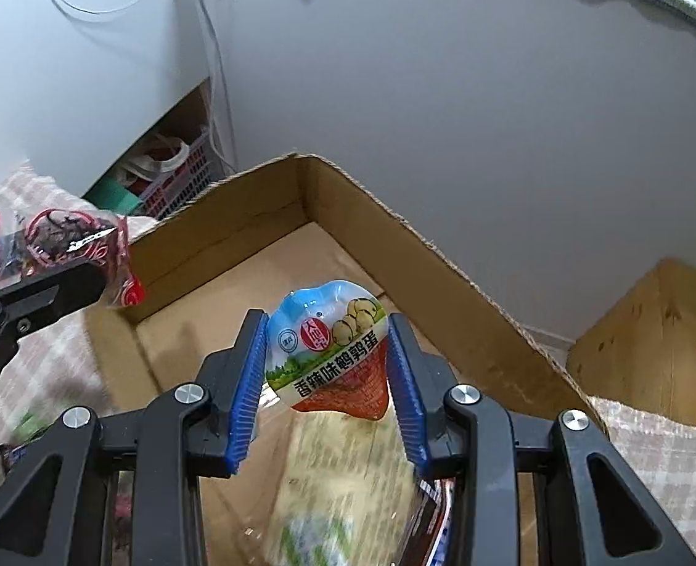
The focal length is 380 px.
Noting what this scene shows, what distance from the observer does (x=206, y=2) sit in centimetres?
49.0

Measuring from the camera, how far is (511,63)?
1.370 ft

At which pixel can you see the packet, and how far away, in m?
[67, 243], 0.122 m

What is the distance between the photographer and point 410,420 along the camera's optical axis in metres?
0.087

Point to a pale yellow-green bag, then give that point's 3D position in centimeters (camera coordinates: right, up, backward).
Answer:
(332, 490), at (-0.5, -9.4, -15.2)

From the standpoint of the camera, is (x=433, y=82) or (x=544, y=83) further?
(x=433, y=82)

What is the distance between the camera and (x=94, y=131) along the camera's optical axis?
0.445m

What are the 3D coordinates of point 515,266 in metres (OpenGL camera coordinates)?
(0.350, 0.025, -0.745)

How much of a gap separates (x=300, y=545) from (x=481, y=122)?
0.562 metres

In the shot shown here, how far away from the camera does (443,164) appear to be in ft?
2.010

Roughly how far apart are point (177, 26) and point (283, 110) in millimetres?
257

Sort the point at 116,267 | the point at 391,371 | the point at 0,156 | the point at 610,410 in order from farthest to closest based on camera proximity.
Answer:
the point at 0,156
the point at 610,410
the point at 116,267
the point at 391,371

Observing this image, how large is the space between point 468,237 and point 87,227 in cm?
70.1

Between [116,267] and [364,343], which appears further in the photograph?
[116,267]

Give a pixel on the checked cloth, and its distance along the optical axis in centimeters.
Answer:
(55, 367), 21.4 centimeters

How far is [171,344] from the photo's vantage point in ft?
0.742

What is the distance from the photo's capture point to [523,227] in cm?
64.9

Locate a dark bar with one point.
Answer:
(428,552)

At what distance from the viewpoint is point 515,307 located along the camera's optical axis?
0.859m

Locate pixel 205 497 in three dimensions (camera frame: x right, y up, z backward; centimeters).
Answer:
(-7.6, -12.5, -18.0)

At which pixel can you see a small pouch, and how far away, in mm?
(332,348), 111 mm

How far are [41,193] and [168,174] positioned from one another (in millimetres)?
403
